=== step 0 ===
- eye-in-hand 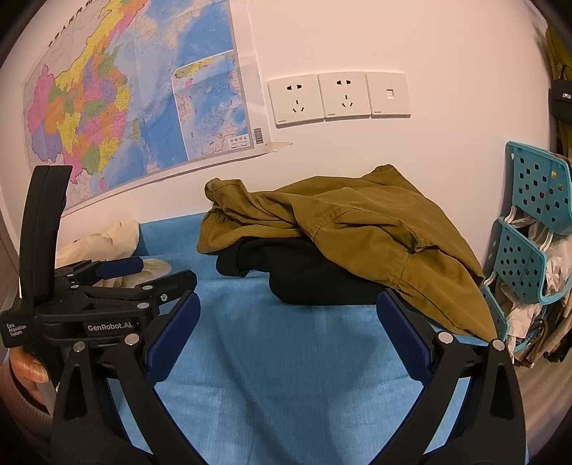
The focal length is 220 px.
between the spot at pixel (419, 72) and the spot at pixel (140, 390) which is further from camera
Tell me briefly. The spot at pixel (419, 72), I'd say.
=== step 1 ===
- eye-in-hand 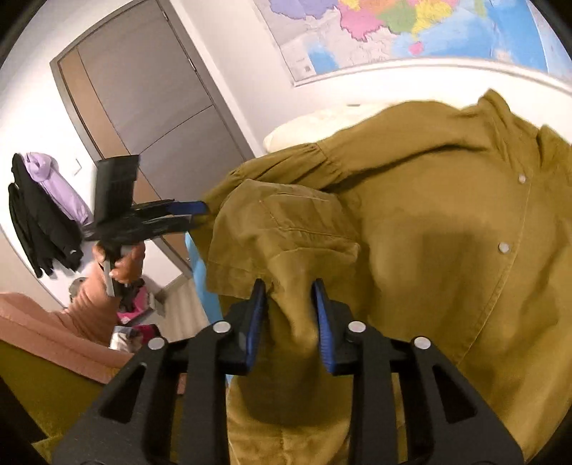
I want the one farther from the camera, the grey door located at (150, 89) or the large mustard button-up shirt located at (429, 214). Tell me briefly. Looks like the grey door.
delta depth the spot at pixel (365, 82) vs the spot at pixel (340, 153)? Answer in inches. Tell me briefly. by 9.5 in
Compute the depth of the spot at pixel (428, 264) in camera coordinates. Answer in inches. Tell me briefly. Approximately 5.3 in.
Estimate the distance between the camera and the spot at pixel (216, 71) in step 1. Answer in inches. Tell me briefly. About 42.8 in.
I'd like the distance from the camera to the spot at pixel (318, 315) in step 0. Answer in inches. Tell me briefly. Around 9.5 in.
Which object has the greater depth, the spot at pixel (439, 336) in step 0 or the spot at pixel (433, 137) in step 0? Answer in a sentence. The spot at pixel (433, 137) in step 0 is deeper.
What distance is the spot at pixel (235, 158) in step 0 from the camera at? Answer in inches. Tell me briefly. Close to 14.9 in.
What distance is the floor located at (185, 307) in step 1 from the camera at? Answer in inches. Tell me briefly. 53.1 in.
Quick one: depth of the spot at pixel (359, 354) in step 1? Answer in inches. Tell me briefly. Somewhere near 2.5 in.
